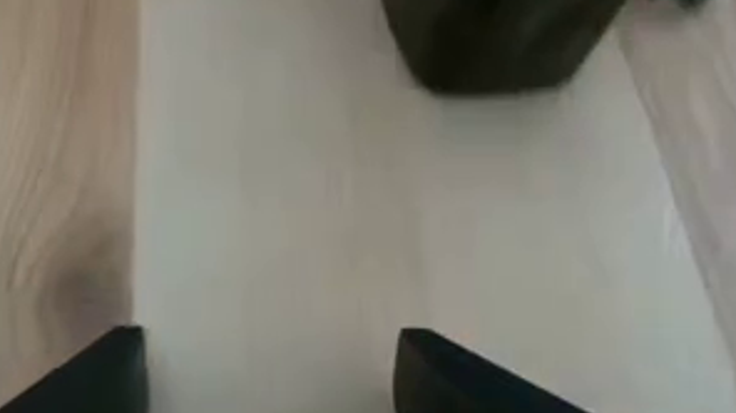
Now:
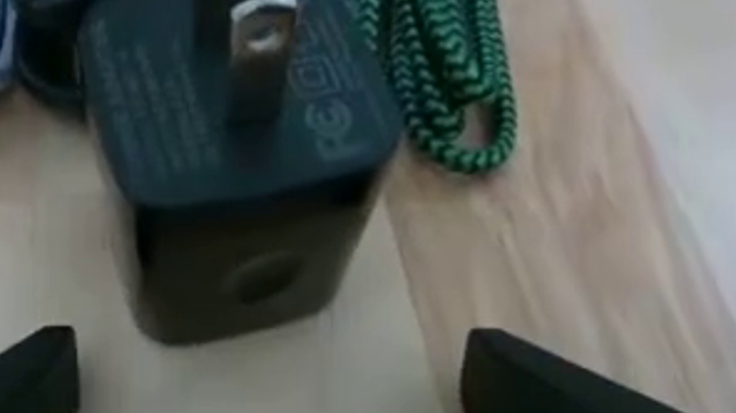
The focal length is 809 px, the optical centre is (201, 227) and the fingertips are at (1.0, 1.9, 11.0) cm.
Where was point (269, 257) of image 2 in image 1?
out of view
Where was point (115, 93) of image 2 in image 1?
out of view
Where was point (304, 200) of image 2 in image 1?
out of view
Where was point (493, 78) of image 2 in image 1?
out of view
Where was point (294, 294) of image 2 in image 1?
[559, 57]
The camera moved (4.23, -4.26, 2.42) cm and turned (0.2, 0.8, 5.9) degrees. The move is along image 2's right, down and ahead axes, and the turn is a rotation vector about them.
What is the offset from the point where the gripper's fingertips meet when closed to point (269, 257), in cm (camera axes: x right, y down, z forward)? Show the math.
Match in image 1: out of view, so can't triangulate
Depth ≈ 10.0 cm
Right of the camera = (x − centre x) × depth ÷ focal length = (269 − 201) × 10.0 ÷ 809 = 0.8 cm
Down from the camera = (y − centre y) × depth ÷ focal length = (257 − 227) × 10.0 ÷ 809 = 0.4 cm
From the fingertips = (right, down, depth) − fingertips = (0.8, 0.4, 10.0) − (1.0, 1.9, 11.0) = (-0.2, -1.5, -1.0) cm
Is that point where the fingertips would close? maybe
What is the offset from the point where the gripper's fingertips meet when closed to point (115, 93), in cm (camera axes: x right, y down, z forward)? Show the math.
Match in image 1: out of view, so can't triangulate
Depth ≈ 9.2 cm
Right of the camera = (x − centre x) × depth ÷ focal length = (115 − 201) × 9.2 ÷ 809 = -1.0 cm
Down from the camera = (y − centre y) × depth ÷ focal length = (93 − 227) × 9.2 ÷ 809 = -1.5 cm
From the fingertips = (right, down, depth) − fingertips = (-1.0, -1.5, 9.2) − (1.0, 1.9, 11.0) = (-2.0, -3.4, -1.8) cm
Is that point where the fingertips would close? no
